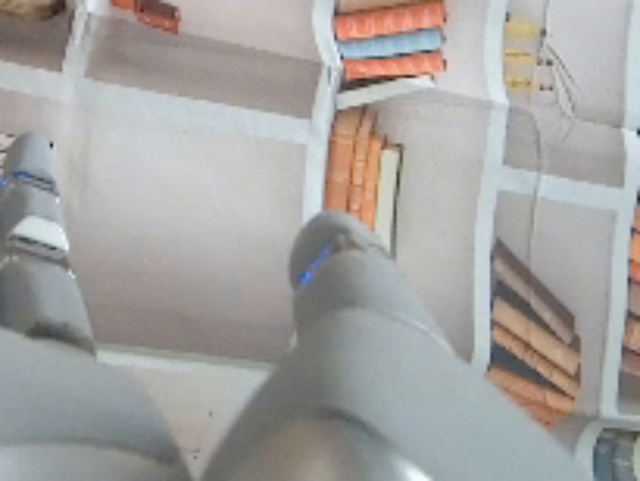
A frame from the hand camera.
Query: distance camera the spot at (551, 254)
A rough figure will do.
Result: 68 centimetres
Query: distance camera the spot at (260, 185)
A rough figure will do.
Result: 54 centimetres
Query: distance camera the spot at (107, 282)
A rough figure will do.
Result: 48 centimetres
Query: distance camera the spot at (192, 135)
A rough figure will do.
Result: 50 centimetres
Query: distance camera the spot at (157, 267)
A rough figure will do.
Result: 50 centimetres
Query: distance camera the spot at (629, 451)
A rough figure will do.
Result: 75 centimetres
